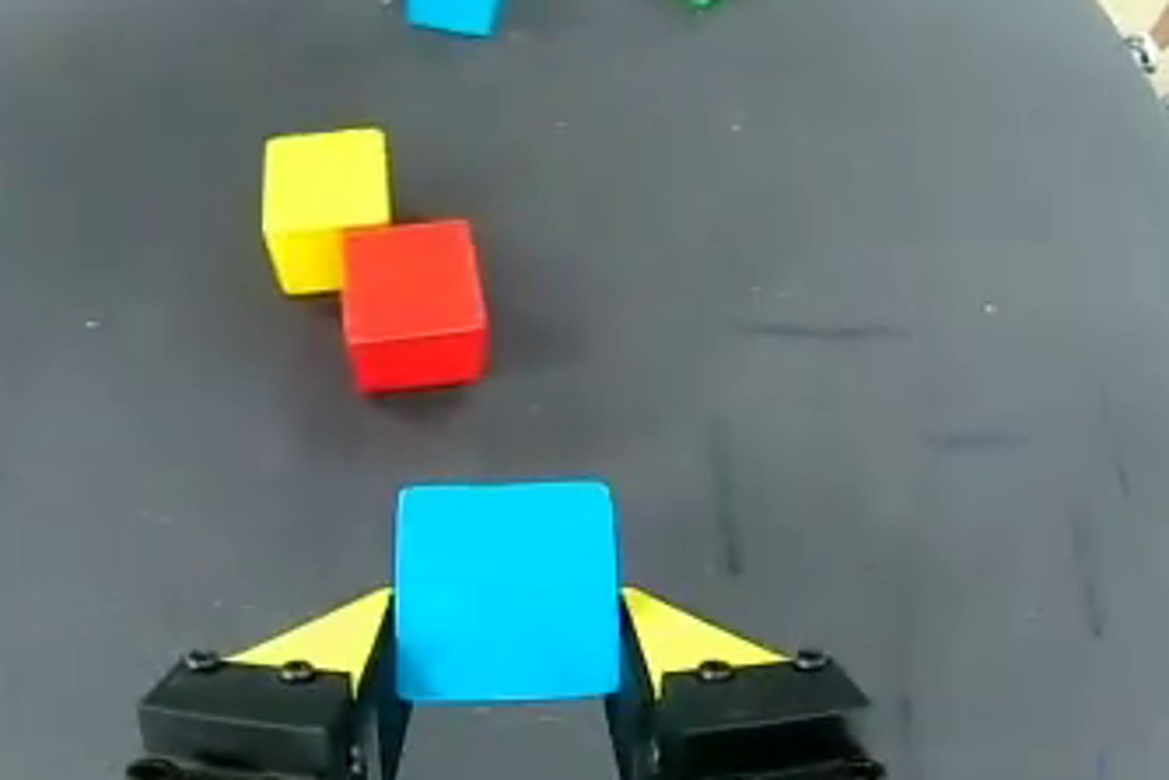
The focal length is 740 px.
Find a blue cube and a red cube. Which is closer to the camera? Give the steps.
Blue cube: pixel (505, 568), depth: about 9.8 cm
Red cube: pixel (414, 306), depth: about 16.0 cm
Depths: 9.8 < 16.0
Answer: blue cube
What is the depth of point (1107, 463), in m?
0.196
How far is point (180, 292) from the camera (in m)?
0.186
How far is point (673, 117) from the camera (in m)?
0.235
